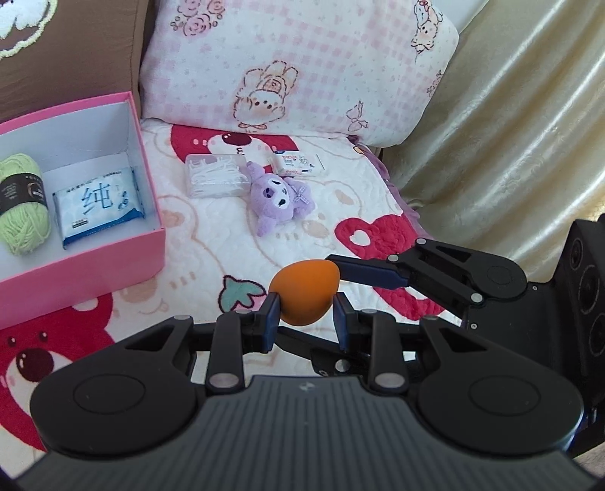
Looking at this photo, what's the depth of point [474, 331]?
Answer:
The camera depth at point [474, 331] is 4.9 inches.
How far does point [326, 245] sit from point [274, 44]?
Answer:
A straight line from point [274, 44] to point [326, 245] would be 12.7 inches long.
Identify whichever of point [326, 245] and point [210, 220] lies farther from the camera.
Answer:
Comparing how far point [326, 245] and point [210, 220] are from the camera, the farther is point [326, 245].
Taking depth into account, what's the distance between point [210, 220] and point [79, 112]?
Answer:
Straight-line distance, point [210, 220] to point [79, 112]: 9.2 inches.
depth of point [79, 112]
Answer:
In this image, the depth of point [79, 112] is roughly 9.3 inches.
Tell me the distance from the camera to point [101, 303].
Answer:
The range from the camera to point [101, 303] is 9.8 inches.
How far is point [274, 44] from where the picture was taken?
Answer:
Point [274, 44] has a depth from the camera of 14.1 inches.
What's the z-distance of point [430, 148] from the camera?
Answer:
Point [430, 148] lies at roughly 30.7 inches from the camera.
